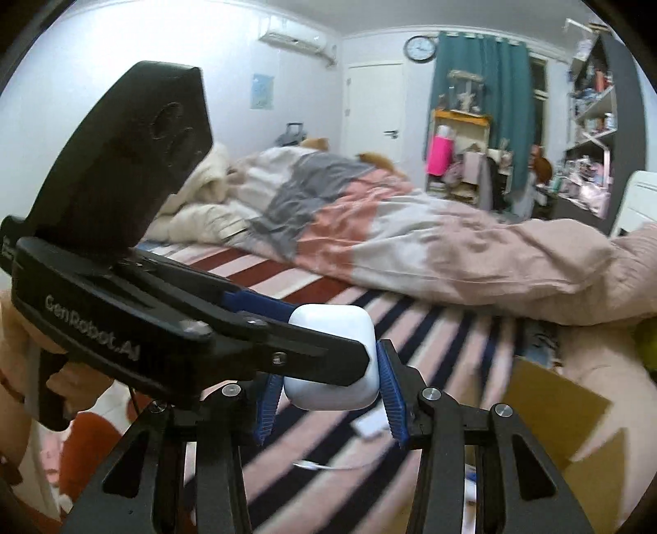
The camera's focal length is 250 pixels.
range to the surface at column 250, row 76: 185.0 cm
which farther the surface at column 511, row 183 vs the surface at column 295, row 456: the surface at column 511, row 183
the surface at column 475, row 167 depth value: 195.6 cm
farther object (the surface at column 521, row 330 | the surface at column 191, row 200): the surface at column 191, row 200
depth at the surface at column 371, row 296: 53.3 cm
point-to-point distance the surface at column 371, row 296–the surface at column 475, row 167: 224.8 cm
distance between the surface at column 191, row 200 and the surface at column 295, row 456: 74.6 cm
spatial distance the surface at column 250, row 76 to the surface at column 511, row 183: 284.1 cm
